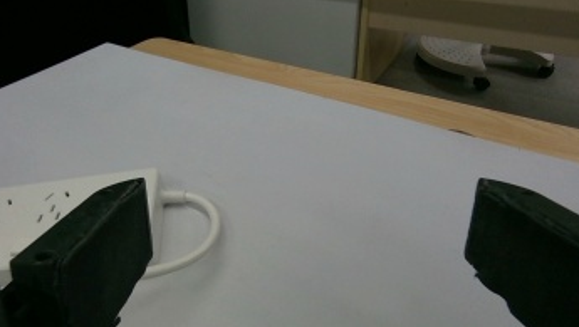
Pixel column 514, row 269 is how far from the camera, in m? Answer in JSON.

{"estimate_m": 0.080}

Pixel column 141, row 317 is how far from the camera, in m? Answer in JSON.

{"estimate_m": 0.221}

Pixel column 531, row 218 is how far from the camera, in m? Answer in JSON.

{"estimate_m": 0.076}

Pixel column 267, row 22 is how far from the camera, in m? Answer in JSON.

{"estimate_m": 1.496}

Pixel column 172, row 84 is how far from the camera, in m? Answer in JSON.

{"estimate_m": 0.467}

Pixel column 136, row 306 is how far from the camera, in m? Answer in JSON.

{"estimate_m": 0.227}

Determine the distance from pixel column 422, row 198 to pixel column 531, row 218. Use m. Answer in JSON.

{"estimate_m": 0.227}

